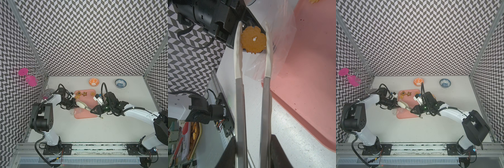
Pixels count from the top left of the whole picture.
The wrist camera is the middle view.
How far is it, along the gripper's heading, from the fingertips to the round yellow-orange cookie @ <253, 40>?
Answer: Around 6.6 centimeters forward.
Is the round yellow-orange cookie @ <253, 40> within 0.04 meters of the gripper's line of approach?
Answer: Nope
